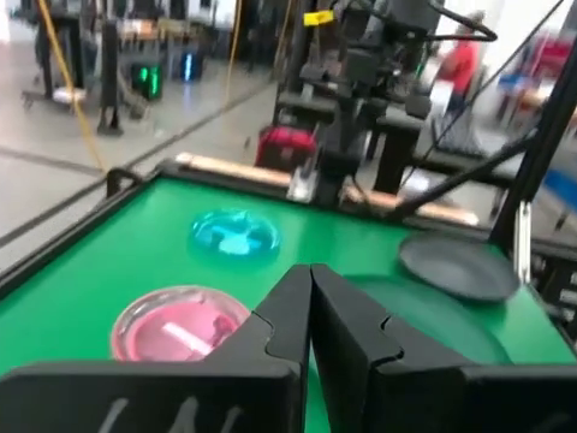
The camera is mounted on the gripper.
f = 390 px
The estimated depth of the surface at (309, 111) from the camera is 123cm.
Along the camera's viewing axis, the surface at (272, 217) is 81cm out.
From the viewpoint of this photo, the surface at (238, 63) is 550cm away.
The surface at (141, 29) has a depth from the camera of 438cm.
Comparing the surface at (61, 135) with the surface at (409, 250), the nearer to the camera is the surface at (409, 250).
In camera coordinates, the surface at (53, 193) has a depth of 259cm.
